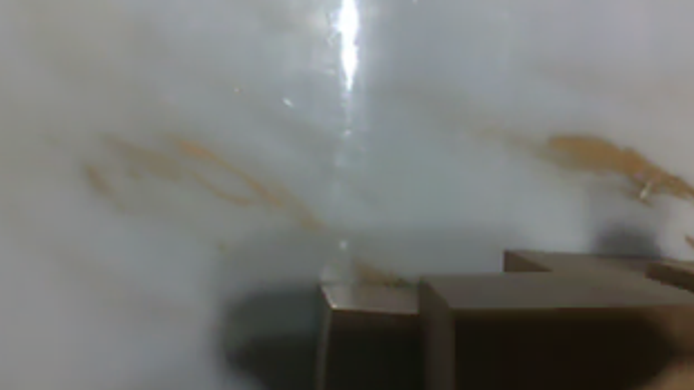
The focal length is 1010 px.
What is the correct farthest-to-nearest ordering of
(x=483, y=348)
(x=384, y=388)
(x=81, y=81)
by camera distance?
(x=81, y=81) > (x=384, y=388) > (x=483, y=348)

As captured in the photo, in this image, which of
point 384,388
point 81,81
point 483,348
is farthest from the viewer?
point 81,81

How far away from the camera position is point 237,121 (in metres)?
0.315

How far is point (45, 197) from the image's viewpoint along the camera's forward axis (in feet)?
1.026

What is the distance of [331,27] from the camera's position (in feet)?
1.034

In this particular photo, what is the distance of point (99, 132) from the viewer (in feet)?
1.026

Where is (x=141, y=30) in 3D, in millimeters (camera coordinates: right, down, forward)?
(-63, -51, 312)

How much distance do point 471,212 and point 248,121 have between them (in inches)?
3.00

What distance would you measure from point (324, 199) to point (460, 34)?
0.068 metres

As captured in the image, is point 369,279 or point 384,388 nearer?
point 384,388

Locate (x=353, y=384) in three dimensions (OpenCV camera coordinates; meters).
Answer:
(0.002, 0.048, 0.257)

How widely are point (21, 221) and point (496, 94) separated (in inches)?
5.99

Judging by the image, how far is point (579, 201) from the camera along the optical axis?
322 millimetres

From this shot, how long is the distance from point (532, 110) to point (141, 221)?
128 millimetres

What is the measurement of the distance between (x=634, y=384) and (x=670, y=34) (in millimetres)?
167

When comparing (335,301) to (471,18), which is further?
(471,18)

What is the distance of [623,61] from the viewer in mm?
320

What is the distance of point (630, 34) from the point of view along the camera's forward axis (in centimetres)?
32.0

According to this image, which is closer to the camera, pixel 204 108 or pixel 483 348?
pixel 483 348

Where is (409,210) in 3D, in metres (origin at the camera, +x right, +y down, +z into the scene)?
(0.020, 0.005, 0.319)

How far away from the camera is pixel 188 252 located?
316 millimetres

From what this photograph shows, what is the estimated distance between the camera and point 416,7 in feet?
1.038

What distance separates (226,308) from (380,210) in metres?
0.057
